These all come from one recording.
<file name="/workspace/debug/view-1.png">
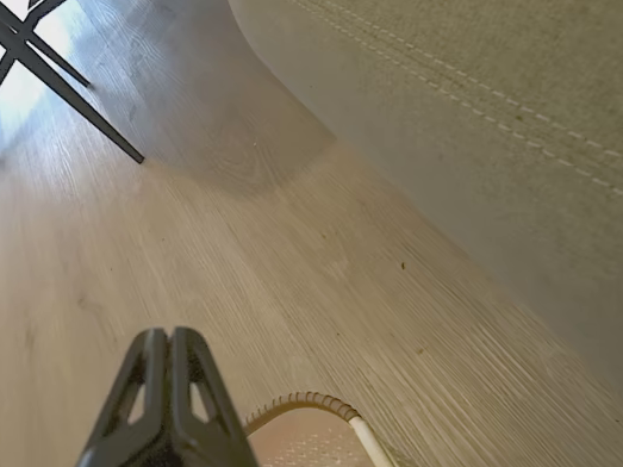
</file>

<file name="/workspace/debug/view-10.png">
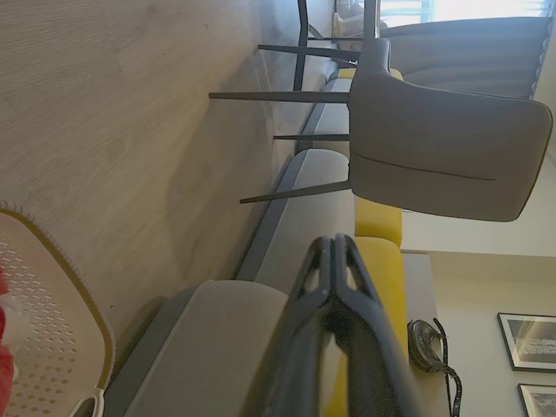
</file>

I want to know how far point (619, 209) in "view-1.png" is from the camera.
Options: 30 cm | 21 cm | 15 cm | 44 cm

21 cm

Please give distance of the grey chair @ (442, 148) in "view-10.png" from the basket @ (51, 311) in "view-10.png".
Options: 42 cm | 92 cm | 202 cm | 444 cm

92 cm

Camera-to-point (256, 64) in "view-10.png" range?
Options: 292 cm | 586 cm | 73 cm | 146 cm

146 cm

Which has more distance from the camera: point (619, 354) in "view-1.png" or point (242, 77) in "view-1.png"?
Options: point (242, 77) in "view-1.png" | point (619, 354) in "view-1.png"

point (242, 77) in "view-1.png"

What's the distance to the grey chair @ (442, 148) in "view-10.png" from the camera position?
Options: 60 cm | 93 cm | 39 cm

93 cm

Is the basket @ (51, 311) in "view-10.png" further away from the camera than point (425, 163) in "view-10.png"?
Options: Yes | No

No

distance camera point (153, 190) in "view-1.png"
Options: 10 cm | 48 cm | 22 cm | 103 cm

103 cm

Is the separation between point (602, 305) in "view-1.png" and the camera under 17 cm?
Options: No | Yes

No

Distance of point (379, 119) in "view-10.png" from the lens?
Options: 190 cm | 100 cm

100 cm

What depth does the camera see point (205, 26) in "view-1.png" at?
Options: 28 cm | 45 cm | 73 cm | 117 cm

117 cm

